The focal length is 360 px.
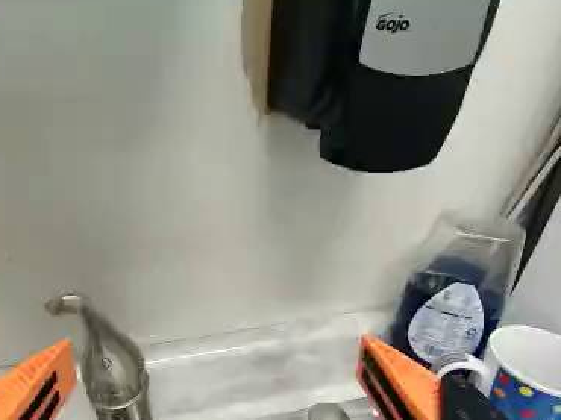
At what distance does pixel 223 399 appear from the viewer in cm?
40.5

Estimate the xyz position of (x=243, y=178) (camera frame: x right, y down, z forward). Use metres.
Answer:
(-0.035, -0.028, 0.337)

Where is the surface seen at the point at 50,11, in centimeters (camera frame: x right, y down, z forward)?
(-15.3, -13.3, 23.7)

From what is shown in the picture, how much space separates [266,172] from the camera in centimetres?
34.3

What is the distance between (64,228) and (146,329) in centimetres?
14.3

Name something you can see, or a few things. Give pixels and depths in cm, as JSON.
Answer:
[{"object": "smaller dotted cup", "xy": [548, 378], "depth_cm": 34.6}, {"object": "dispenser", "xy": [428, 23], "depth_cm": 23.6}, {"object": "bottle", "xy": [440, 308], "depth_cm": 39.4}]

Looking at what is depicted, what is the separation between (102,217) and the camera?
0.299 meters

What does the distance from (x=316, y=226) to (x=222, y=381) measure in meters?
0.208

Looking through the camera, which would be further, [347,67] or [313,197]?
[313,197]

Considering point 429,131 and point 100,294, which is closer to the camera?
point 429,131

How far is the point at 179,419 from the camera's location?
0.387 m

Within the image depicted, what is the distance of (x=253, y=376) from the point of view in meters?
0.412

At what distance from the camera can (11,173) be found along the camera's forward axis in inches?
10.15

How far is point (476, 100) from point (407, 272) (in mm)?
191

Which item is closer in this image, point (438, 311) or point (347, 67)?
point (347, 67)

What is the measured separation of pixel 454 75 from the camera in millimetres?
257

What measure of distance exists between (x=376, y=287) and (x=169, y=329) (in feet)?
0.834

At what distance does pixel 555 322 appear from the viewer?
0.395 meters
